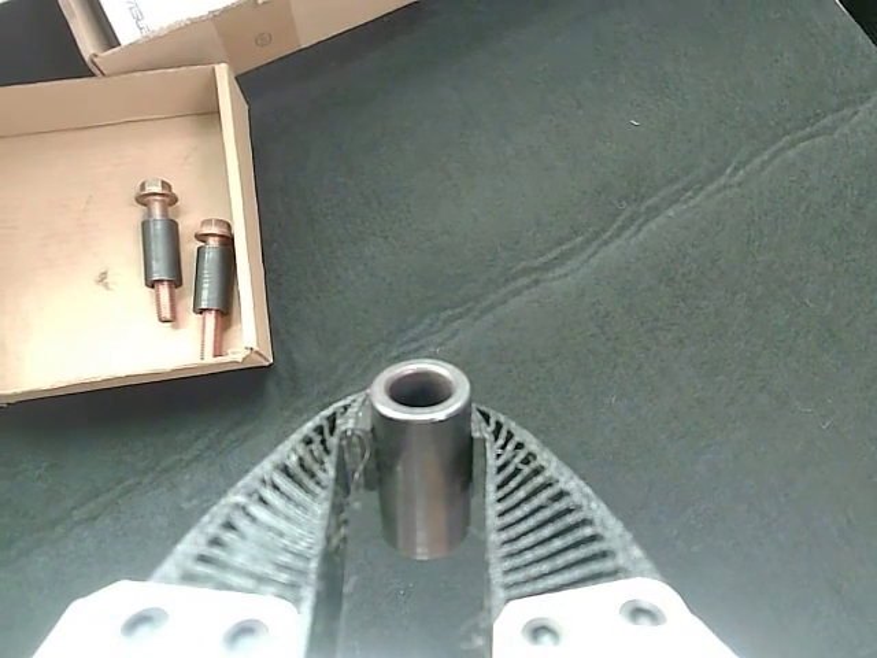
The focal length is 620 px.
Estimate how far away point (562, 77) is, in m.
0.369
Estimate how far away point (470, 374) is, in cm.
32.4
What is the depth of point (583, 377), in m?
0.325
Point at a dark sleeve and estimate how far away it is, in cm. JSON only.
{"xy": [421, 459], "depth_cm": 11.6}
